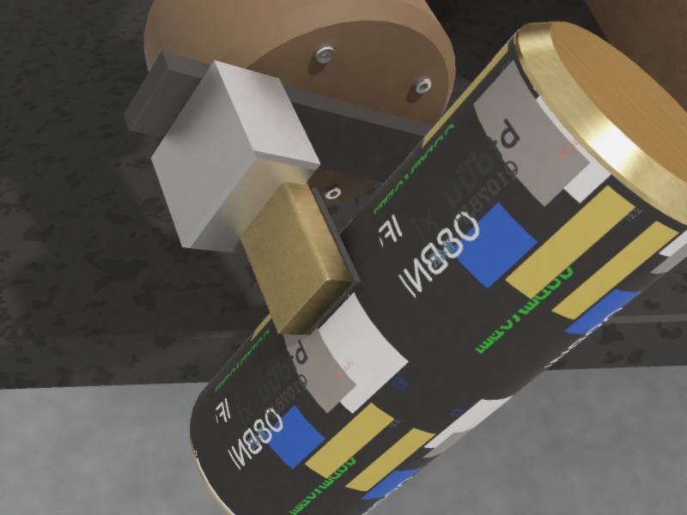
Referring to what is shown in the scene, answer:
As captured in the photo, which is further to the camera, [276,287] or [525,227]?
[276,287]

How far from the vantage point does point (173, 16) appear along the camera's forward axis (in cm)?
22.0

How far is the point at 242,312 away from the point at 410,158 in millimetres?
204

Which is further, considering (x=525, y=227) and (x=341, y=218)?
(x=341, y=218)

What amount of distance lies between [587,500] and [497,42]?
86.4 centimetres

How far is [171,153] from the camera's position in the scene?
199mm

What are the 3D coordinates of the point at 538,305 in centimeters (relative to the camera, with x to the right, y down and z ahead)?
(3.6, 0.9, 16.2)

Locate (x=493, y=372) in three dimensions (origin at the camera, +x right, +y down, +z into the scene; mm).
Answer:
(30, 23, 175)

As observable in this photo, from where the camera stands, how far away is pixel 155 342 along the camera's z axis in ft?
1.19

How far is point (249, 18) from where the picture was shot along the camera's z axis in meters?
0.20

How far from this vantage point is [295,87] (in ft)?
0.70

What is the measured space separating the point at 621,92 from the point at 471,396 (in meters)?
0.07

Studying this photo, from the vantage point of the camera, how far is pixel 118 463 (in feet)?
4.42

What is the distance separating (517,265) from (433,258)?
0.053 ft

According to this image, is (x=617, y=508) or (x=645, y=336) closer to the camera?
(x=645, y=336)

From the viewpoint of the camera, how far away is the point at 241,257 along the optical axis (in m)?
0.40

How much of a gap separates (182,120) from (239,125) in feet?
0.07

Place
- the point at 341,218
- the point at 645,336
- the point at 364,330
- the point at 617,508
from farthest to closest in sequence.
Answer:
1. the point at 617,508
2. the point at 341,218
3. the point at 645,336
4. the point at 364,330

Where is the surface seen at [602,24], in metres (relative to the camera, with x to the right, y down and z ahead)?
(0.171, -0.154, 0.581)

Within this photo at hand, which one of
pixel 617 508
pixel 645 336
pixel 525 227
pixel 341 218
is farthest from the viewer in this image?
pixel 617 508

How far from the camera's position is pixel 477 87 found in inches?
6.50

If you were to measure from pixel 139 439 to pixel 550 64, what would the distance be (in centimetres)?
131.9

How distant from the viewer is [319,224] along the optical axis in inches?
7.19
